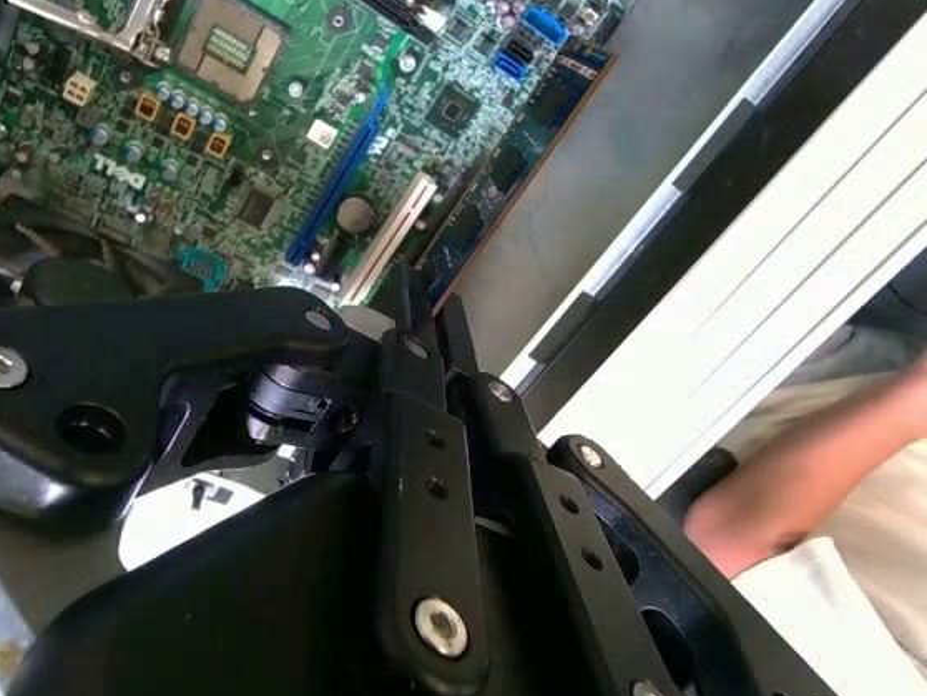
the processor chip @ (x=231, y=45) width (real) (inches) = 1.6
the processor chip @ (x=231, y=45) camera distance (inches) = 12.3
